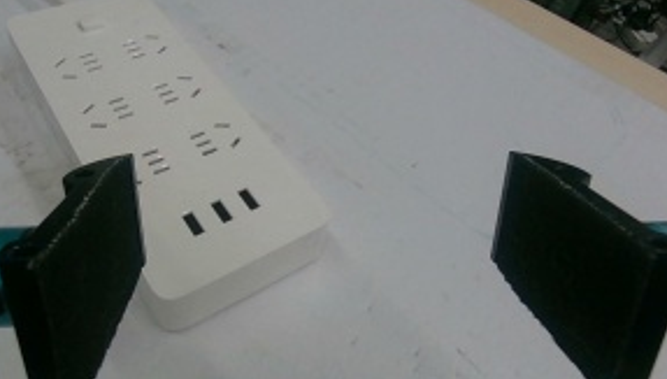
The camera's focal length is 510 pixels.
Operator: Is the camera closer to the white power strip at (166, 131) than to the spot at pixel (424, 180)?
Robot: Yes.
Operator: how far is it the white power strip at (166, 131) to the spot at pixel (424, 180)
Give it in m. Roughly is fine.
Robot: 0.14 m
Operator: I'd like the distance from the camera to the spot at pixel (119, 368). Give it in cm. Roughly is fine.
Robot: The depth is 19 cm.
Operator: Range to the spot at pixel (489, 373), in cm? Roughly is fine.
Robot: Its depth is about 23 cm.
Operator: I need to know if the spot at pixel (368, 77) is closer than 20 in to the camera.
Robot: Yes.
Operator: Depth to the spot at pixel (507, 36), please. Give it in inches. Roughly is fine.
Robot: Roughly 16 in.
